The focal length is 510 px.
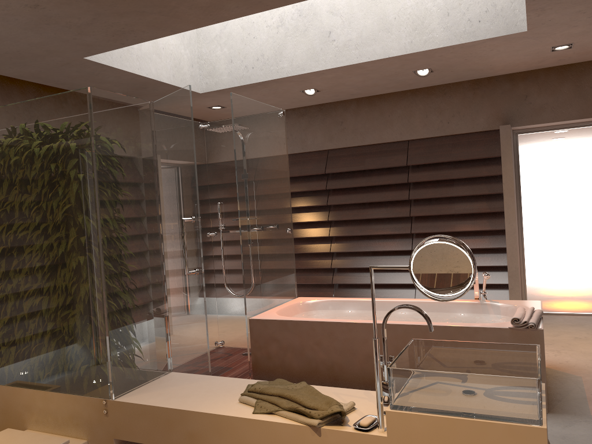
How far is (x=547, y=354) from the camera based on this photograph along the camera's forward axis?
4140mm

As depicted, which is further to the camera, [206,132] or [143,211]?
[206,132]

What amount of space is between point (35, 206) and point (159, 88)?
2.89 meters

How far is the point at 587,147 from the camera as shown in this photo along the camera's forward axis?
527 cm

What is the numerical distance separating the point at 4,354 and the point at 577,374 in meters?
3.58

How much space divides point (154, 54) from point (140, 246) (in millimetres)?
2847

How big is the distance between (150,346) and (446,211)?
4123mm

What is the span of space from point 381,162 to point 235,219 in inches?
78.4

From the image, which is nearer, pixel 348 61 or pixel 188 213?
pixel 188 213

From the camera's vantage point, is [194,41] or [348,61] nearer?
[348,61]

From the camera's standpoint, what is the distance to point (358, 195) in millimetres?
6010

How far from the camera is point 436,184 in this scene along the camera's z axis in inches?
223

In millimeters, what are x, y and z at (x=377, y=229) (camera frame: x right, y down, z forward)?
(943, 90, 5909)

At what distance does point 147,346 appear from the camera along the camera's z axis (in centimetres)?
214

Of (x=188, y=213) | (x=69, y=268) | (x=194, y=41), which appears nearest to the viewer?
(x=69, y=268)

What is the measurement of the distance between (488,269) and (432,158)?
133cm

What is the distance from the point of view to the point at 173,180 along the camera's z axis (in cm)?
380

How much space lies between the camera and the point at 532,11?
11.1ft

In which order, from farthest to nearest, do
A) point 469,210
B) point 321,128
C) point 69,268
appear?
1. point 321,128
2. point 469,210
3. point 69,268

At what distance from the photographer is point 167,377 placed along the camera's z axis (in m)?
2.21

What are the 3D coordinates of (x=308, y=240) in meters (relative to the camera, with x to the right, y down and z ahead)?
(0.15, 0.23, 6.35)

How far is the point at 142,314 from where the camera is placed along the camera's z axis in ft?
6.98

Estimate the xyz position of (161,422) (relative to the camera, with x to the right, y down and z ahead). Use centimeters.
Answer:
(-49, 73, 187)
